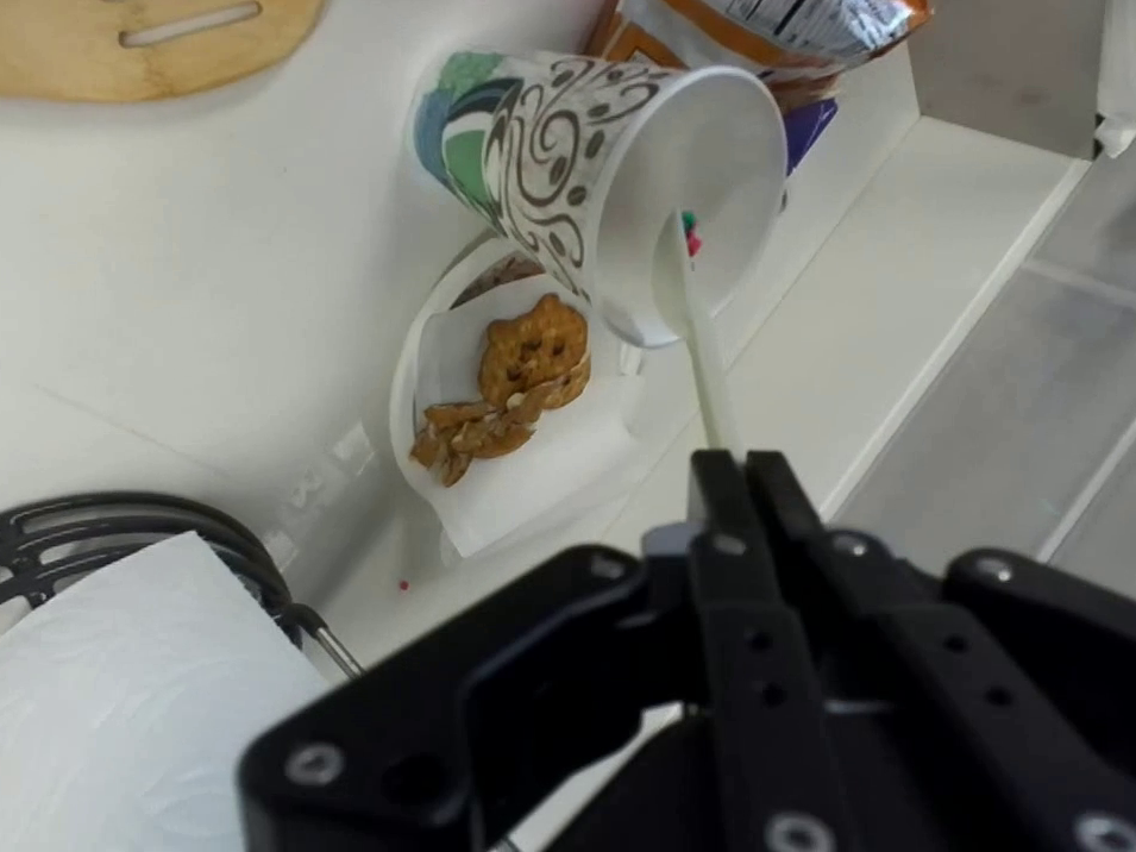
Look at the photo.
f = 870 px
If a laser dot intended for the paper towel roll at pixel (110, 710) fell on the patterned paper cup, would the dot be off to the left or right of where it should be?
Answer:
right
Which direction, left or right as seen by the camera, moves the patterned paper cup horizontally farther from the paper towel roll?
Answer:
right
